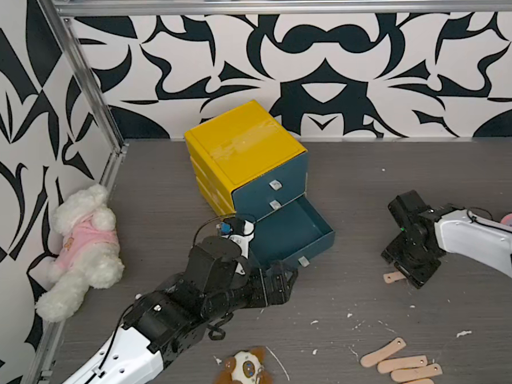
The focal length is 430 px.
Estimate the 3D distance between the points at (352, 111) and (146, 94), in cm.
55.2
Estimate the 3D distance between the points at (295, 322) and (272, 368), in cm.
10.2
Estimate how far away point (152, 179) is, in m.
1.203
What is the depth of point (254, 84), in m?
1.126
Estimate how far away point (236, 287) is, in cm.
65.4
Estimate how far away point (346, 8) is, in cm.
93.8
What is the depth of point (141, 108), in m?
1.177
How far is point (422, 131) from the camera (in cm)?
124.9
